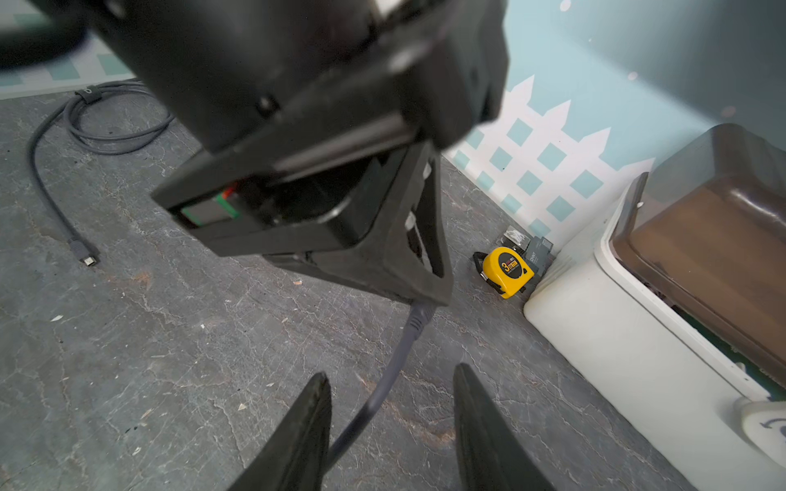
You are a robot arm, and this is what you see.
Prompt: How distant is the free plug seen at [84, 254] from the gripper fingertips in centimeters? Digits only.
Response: 32.0

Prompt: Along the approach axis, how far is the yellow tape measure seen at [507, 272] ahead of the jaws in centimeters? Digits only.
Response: 23.1

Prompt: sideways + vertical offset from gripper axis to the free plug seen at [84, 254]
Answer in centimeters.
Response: left 27.8, down 3.7

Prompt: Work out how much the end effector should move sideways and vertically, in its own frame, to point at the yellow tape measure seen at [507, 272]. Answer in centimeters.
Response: right 14.9, down 10.3

